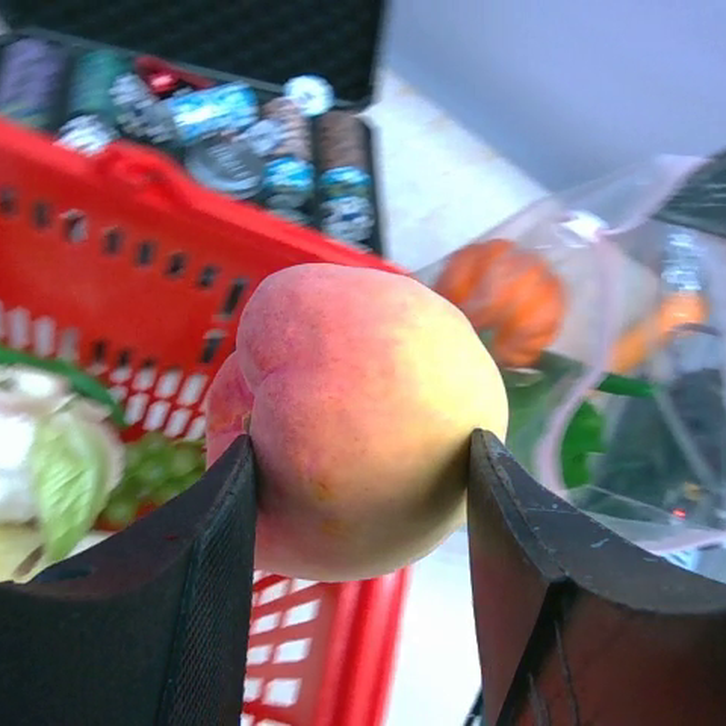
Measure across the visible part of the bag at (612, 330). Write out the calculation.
True size ≈ 17.8 cm
Edges: (549, 197), (713, 543)
Size in the image = √((713 − 549)² + (543 − 197)²) = 383 px
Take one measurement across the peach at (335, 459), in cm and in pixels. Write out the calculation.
True size ≈ 7.2 cm
Edges: (285, 574), (414, 280)
Size in the image = √((414 − 285)² + (574 − 280)²) = 321 px
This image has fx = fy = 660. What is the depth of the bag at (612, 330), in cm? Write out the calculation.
Depth = focal length × true size / size in the image = 660 × 17.8 / 383 = 30.7 cm
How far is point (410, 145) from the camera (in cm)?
71.2
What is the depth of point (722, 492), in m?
0.304
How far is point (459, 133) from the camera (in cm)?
74.9
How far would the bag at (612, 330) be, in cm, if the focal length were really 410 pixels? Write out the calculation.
Depth = focal length × true size / size in the image = 410 × 17.8 / 383 = 19.1 cm
